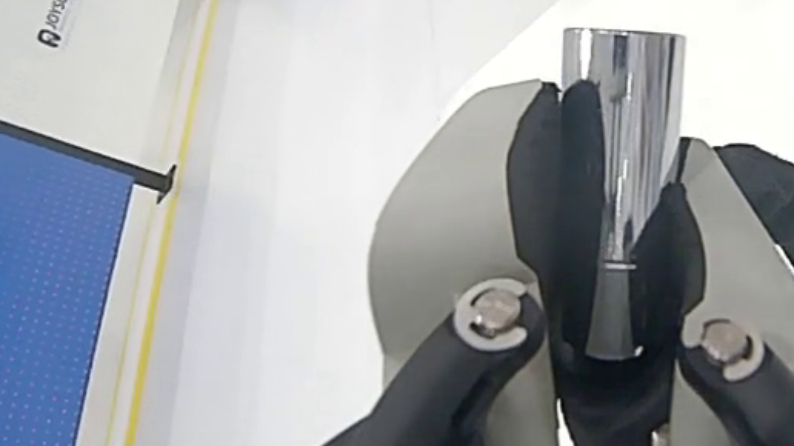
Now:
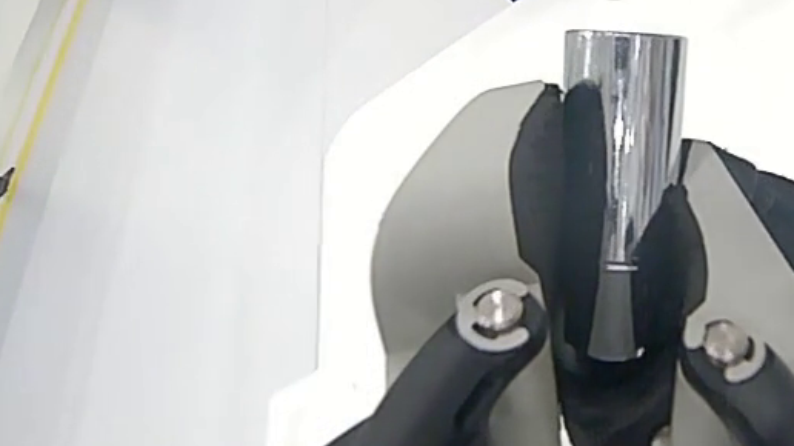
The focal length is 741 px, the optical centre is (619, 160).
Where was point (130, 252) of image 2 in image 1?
[282, 233]
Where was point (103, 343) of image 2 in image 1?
[269, 316]
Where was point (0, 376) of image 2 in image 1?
[186, 351]
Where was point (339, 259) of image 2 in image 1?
hidden
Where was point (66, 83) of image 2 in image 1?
[209, 83]
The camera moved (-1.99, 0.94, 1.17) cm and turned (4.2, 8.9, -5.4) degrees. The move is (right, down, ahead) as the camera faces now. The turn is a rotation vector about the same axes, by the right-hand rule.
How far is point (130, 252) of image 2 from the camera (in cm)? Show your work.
Match in image 1: (282, 233)
Lens distortion: too large to triangulate
Estimated depth ≈ 210.3 cm
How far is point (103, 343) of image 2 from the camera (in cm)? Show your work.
Match in image 1: (269, 316)
Lens distortion: too large to triangulate
Estimated depth ≈ 194.0 cm
